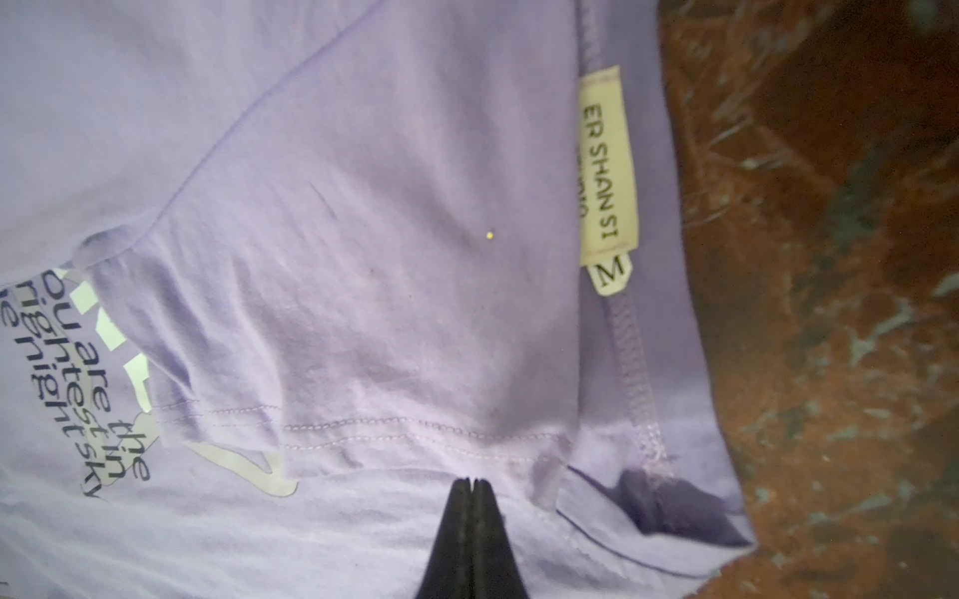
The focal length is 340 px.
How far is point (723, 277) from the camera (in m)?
0.085
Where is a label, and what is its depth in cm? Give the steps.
Location: (607, 179)
Opposite edges: (579, 167), (632, 165)
Span in the image = √((632 − 579)² + (167 − 165)²) = 53 px
Actual span ≈ 1.2 cm
Depth = focal length × actual span / span in the image = 340 × 1.2 / 53 = 7.7 cm
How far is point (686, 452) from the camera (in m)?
0.100
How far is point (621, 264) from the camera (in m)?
0.088
